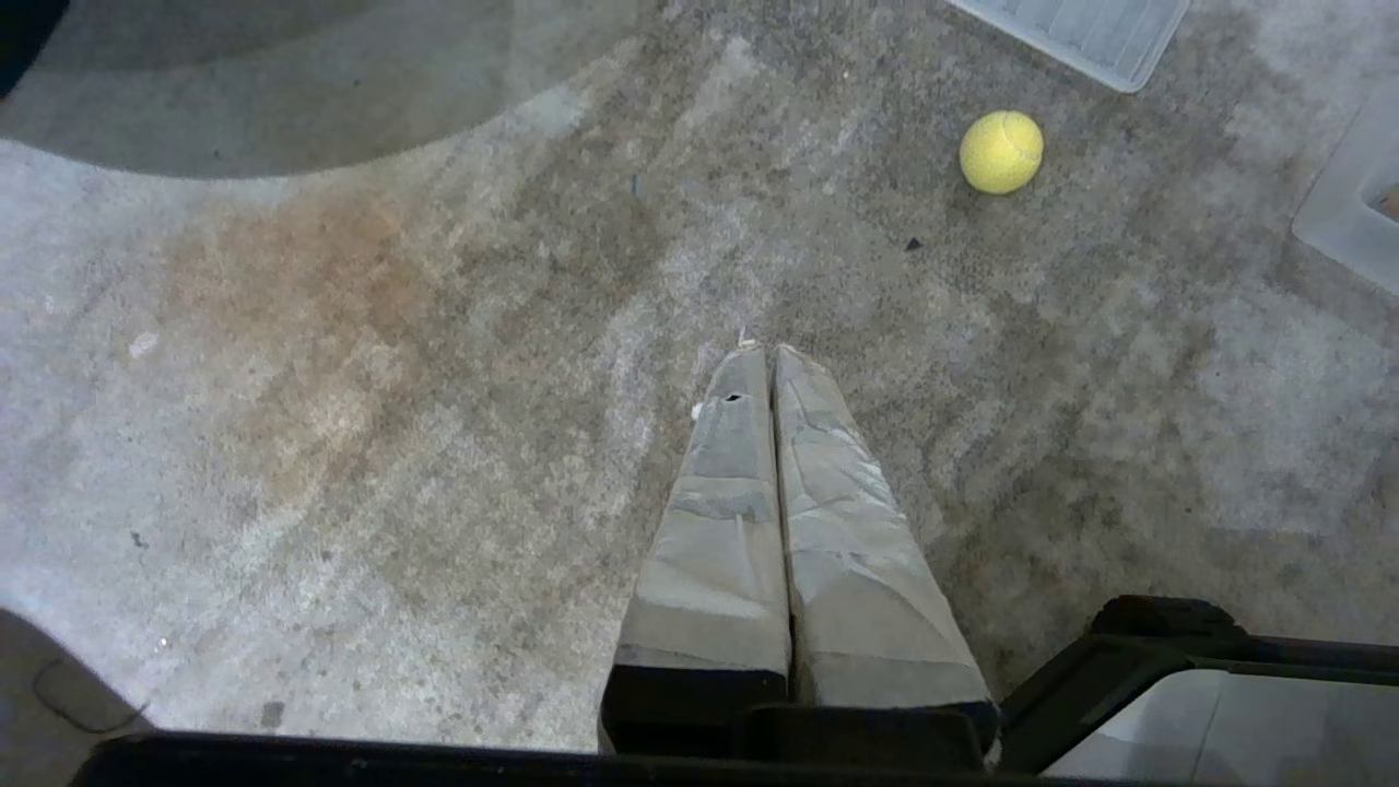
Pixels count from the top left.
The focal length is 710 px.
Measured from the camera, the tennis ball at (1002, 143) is 574 mm away.
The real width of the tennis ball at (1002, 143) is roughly 64 mm.
